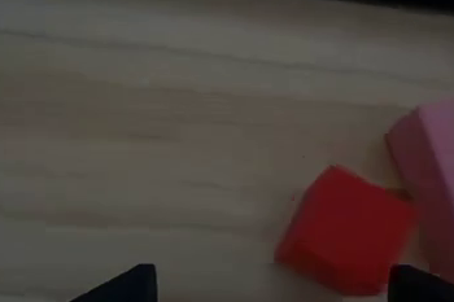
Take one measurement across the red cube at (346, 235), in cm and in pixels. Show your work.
Actual size ≈ 3.8 cm
Endpoints: (323, 283), (373, 183)
Size in pixels = √((373 - 323)² + (283 - 183)²) = 112 px
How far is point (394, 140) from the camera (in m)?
0.163
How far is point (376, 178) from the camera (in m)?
0.163
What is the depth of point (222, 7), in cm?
17.6
